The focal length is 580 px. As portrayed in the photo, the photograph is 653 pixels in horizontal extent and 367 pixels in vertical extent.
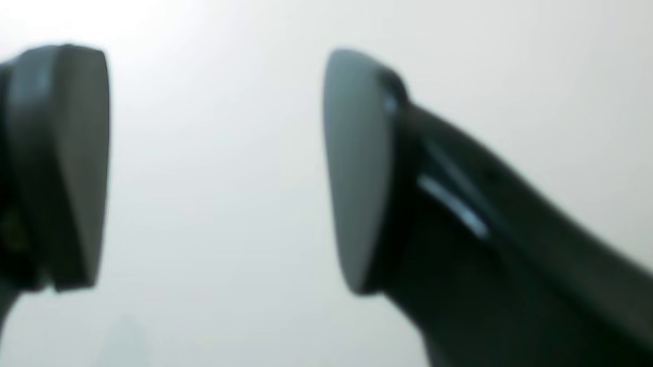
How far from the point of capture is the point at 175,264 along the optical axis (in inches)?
7.49

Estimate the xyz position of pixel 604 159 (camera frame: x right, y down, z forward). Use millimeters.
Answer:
(92, -9, 218)

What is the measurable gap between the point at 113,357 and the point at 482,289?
0.473 feet

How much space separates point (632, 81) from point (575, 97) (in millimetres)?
22

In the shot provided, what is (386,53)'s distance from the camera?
213 millimetres

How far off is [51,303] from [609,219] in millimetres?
186

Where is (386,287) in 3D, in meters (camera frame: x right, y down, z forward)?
(0.009, 0.016, 0.098)

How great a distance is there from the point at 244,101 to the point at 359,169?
11.5 centimetres

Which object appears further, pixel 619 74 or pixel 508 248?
pixel 619 74

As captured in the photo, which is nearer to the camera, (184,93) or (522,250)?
(522,250)

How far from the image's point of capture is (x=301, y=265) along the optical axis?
0.647 feet

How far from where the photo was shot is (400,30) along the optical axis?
21.6 cm

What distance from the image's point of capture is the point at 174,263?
0.625 feet

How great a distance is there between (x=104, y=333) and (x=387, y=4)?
5.98 inches

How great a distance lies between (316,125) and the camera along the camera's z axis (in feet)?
0.672

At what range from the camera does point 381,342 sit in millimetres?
198

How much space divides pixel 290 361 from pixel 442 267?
12.1 centimetres

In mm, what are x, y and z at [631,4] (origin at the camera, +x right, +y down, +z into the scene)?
(109, -66, 230)

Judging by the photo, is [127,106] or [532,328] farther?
[127,106]

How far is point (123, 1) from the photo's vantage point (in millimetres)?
202

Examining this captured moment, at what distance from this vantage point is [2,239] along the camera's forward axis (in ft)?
0.264
